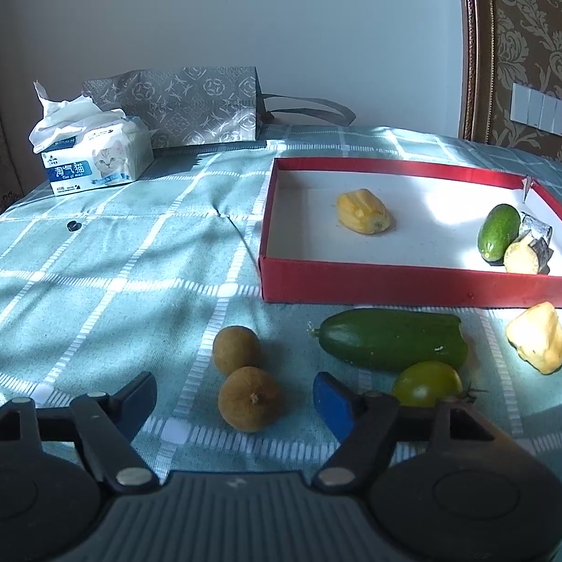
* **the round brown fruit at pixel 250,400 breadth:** 2.8 cm.
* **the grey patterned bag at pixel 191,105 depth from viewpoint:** 45.6 cm.
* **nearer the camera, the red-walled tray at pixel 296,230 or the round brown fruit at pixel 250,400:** The round brown fruit.
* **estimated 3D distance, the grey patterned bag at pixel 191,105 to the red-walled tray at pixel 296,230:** 31.4 cm.
